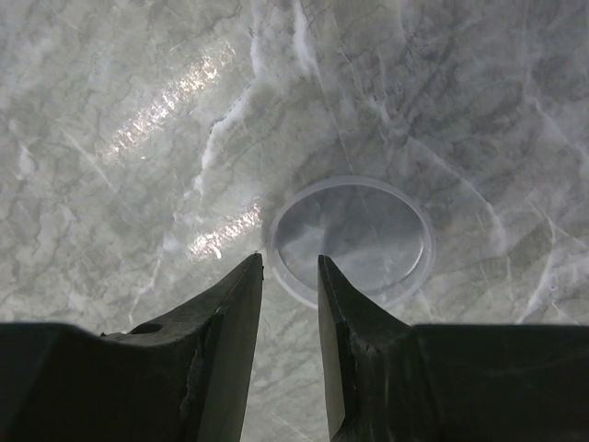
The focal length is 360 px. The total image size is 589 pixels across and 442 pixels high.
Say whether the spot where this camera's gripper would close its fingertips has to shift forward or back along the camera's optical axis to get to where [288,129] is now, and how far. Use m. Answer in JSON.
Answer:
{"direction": "back", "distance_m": 0.020}

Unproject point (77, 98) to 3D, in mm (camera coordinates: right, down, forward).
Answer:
(-82, -44, 131)

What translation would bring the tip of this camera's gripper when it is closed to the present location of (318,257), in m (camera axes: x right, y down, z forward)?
(0.013, -0.002, 0.002)

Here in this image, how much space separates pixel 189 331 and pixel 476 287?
0.430ft

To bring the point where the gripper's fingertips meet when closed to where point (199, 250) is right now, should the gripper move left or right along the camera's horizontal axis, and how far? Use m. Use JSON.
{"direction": "left", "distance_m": 0.040}

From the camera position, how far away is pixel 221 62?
0.393ft

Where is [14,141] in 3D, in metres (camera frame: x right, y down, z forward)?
(-0.114, -0.031, 0.142)

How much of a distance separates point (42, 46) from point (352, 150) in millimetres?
113

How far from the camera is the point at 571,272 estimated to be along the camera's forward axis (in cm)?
14.9

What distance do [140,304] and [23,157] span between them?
85 millimetres

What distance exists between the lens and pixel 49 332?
1.33 inches

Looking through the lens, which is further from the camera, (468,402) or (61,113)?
(61,113)

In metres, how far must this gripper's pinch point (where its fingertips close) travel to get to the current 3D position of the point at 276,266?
0.015

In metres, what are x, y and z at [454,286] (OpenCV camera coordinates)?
(0.067, 0.030, 0.159)

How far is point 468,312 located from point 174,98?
0.154m

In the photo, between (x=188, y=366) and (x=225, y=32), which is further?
(x=225, y=32)

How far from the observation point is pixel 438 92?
11.8cm

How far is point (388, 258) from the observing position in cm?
15.4

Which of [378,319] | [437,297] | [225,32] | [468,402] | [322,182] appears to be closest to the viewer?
[468,402]

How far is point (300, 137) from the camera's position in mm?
131

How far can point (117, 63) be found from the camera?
0.403 feet

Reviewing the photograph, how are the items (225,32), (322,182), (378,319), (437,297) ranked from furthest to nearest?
(437,297), (322,182), (225,32), (378,319)

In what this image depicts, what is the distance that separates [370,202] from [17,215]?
157 millimetres

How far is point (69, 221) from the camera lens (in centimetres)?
16.1

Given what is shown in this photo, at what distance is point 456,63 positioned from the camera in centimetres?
11.3

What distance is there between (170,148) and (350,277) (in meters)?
0.092

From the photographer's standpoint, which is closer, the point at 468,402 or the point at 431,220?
the point at 468,402
